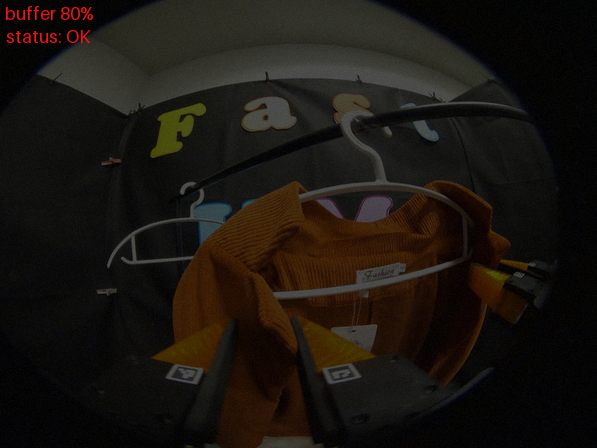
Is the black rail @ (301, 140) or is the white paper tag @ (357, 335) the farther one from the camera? The black rail, by depth.
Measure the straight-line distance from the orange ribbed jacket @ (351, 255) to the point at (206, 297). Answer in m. 0.140 meters
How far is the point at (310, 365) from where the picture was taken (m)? Roughly 0.069 meters from the viewpoint.
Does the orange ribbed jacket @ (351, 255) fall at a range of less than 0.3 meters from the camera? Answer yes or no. Yes
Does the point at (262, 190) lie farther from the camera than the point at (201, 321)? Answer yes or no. Yes
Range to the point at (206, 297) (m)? Maybe 0.128 meters.
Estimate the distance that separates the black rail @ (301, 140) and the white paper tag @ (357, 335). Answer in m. About 0.267 meters, straight-line.
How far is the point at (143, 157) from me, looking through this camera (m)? Around 0.692 meters.
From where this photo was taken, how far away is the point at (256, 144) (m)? Close to 0.740 meters.
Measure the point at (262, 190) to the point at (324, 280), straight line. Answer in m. The distance is about 0.595 meters.
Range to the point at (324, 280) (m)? Looks like 0.184 meters.
